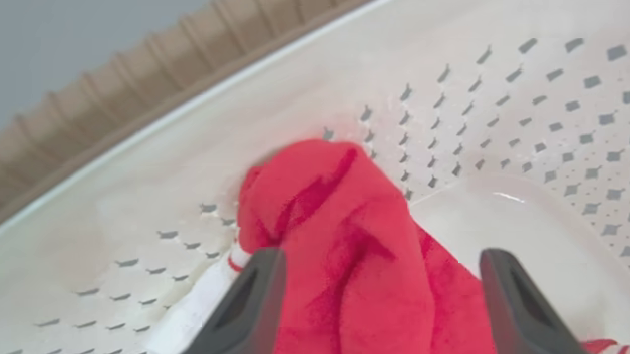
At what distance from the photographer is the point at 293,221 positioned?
14.1cm

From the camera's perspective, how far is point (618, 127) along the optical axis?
15.6cm

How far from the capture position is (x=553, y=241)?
8.30 inches

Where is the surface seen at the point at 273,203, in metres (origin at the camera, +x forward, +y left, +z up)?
(0.138, 0.011, -0.007)

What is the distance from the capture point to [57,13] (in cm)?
32.4

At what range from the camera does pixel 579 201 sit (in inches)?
7.60

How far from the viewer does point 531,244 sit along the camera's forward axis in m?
0.214

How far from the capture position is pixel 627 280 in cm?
18.8

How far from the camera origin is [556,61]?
150 millimetres

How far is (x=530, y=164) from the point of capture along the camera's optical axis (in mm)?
203

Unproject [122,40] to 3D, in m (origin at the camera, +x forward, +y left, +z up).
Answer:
(0.316, 0.111, 0.079)

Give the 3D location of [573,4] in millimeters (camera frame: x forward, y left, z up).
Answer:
(129, -70, 48)
